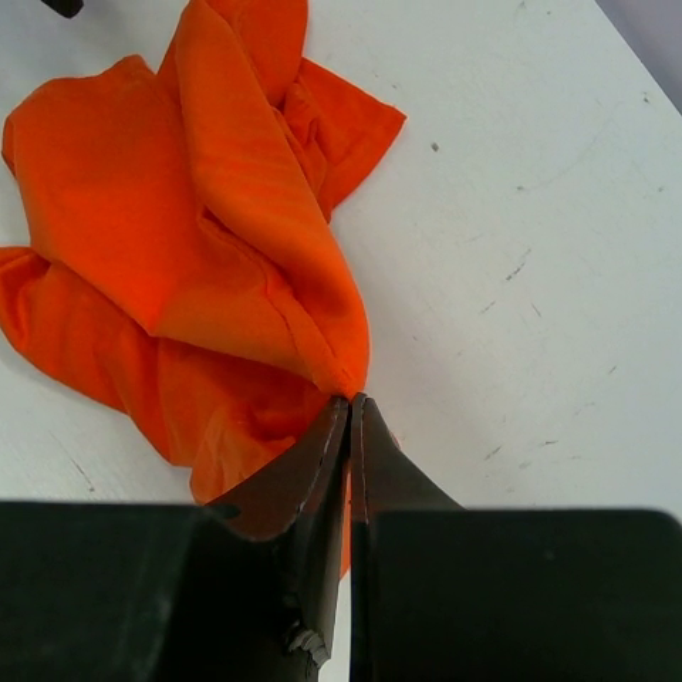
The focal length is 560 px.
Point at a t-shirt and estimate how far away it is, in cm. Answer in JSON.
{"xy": [192, 242], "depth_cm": 29.8}
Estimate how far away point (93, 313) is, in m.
0.306
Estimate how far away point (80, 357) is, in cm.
31.0
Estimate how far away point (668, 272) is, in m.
0.449
